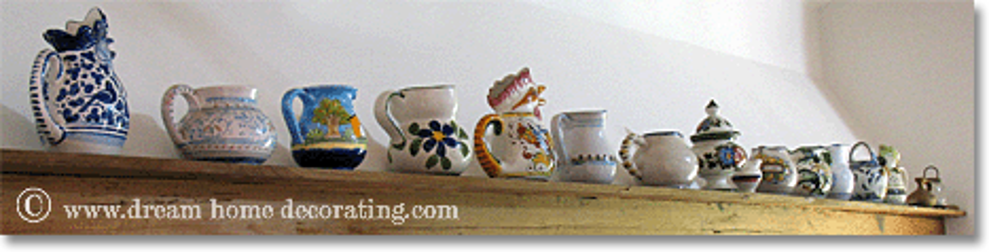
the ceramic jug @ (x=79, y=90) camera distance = 198 cm
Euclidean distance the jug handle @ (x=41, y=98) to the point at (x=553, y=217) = 112 cm
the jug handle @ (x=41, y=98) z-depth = 195 cm
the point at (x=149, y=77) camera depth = 227 cm
